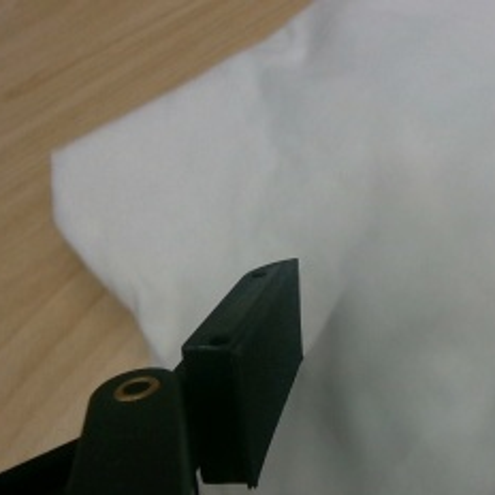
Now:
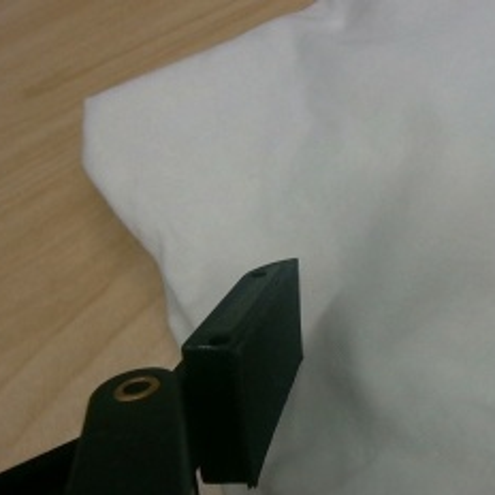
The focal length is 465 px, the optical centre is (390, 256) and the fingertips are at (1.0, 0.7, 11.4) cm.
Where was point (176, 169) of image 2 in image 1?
[131, 157]
